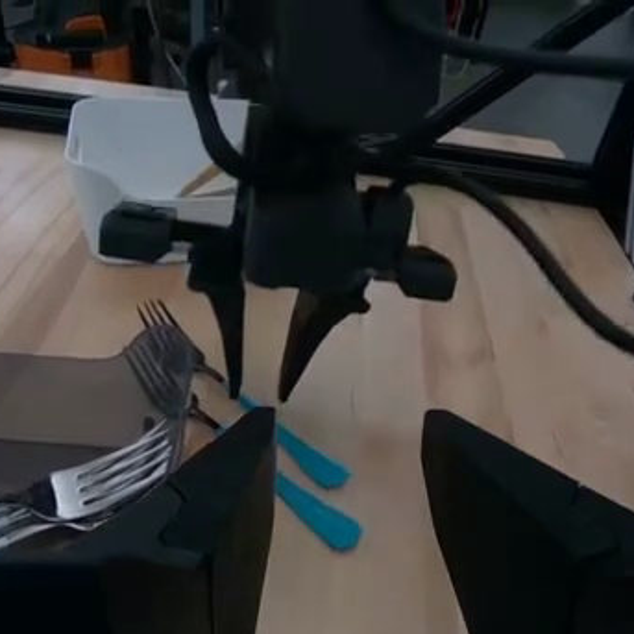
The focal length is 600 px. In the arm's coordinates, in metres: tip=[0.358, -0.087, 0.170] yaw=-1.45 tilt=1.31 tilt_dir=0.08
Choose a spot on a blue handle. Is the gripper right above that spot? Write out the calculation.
Blue handle: pixel (339, 529)
Where the gripper would land: below the picture
Error right in the picture ≈ 0.028 m
Error up in the picture ≈ 0.106 m
Picture right, in the arm's axes = (cos(yaw), sin(yaw)) = (cos(-1.45), sin(-1.45)) = (0.121, -0.993)
Picture up, in the arm's axes = (-sin(yaw), cos(yaw)) = (0.993, 0.121)
Move = error right × picture right + error up × picture up = 0.028 × (0.121, -0.993) + 0.106 × (0.993, 0.121) = (0.109, -0.015) m
New position = tip + move = (0.358, -0.087) + (0.109, -0.015) = (0.467, -0.102) m
Distance to move = √(0.109² + (-0.015)²) = 0.110 m
Lined up (within 0.02 m)? 0.110 ≥ 0.02, so no
